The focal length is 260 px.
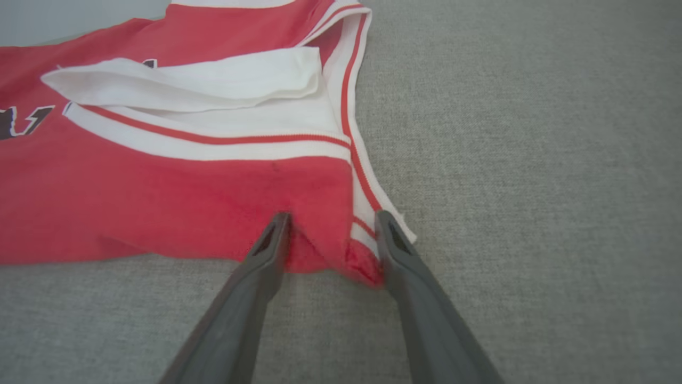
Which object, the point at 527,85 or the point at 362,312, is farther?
the point at 527,85

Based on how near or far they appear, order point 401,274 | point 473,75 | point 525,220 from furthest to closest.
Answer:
point 473,75 > point 525,220 > point 401,274

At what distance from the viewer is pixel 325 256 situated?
0.10m

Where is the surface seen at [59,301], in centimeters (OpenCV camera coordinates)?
(-12.2, 3.9, 10.7)

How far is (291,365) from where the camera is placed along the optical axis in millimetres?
87

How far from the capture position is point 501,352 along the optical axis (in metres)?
0.08

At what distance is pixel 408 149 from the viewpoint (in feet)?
0.40

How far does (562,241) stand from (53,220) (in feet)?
0.73

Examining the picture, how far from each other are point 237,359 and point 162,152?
0.373 feet

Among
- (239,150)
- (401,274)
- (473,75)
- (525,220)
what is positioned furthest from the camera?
(473,75)

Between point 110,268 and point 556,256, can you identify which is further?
point 110,268

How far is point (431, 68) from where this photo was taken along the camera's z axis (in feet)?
0.49

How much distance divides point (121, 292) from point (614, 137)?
22.8 centimetres

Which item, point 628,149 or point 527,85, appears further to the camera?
point 527,85

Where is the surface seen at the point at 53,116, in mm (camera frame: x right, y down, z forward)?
(-186, -61, 158)

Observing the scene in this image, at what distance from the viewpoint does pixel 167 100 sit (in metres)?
0.14

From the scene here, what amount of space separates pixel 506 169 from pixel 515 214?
21mm

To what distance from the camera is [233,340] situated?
0.06m

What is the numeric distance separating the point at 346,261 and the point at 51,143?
0.624ft

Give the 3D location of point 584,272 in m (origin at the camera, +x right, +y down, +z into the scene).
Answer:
(0.086, 0.021, 0.090)

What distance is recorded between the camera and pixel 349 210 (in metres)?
0.10

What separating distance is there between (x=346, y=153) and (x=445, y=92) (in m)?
0.07

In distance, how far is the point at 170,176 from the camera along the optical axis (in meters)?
0.12
